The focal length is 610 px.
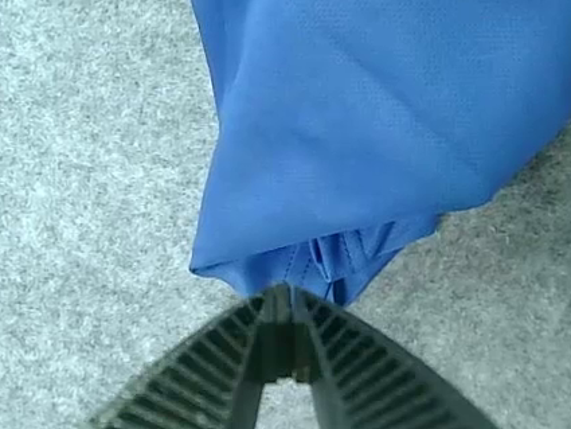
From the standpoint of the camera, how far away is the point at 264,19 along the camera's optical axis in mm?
194

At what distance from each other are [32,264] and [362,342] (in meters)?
0.221

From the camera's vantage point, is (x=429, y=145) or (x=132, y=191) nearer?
(x=429, y=145)

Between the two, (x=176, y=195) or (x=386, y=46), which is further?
(x=176, y=195)

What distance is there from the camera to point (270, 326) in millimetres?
122

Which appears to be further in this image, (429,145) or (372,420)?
(429,145)

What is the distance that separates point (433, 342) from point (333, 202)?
0.245 ft

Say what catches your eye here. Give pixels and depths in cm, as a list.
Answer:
- blue shirt (398, 63): 17.9 cm

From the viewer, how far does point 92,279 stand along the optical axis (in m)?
0.280

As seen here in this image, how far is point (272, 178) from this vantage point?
20.9 cm

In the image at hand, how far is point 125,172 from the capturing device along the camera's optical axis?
0.274m

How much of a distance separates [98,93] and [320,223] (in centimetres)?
13.1

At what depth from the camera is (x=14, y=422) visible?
0.949 ft

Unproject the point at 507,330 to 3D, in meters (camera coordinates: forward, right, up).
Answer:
(0.226, 0.084, -0.044)

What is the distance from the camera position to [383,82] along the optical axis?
0.596ft

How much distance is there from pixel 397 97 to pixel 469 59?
0.078ft

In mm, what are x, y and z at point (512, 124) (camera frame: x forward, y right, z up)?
(180, 69, 27)

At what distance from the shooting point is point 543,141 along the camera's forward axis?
0.630 ft
